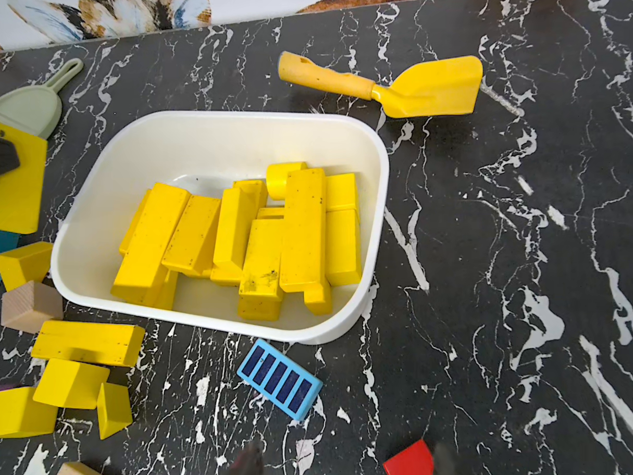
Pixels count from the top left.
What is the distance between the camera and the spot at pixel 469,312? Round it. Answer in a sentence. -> In this image, the depth of the spot at pixel 469,312 is roughly 10in.
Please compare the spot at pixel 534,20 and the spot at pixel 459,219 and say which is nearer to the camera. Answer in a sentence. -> In this photo, of the spot at pixel 534,20 and the spot at pixel 459,219, the one closer to the camera is the spot at pixel 459,219.
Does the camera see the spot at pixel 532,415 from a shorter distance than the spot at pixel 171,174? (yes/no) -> yes
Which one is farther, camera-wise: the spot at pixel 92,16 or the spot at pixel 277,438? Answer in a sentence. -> Of the spot at pixel 92,16 and the spot at pixel 277,438, the one with the larger depth is the spot at pixel 92,16.
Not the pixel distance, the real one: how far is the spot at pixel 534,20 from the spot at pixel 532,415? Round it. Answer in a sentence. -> The estimated distance from the spot at pixel 532,415 to the spot at pixel 534,20 is 14in.
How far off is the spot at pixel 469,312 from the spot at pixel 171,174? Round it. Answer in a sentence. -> The distance of the spot at pixel 171,174 from the spot at pixel 469,312 is about 12in.
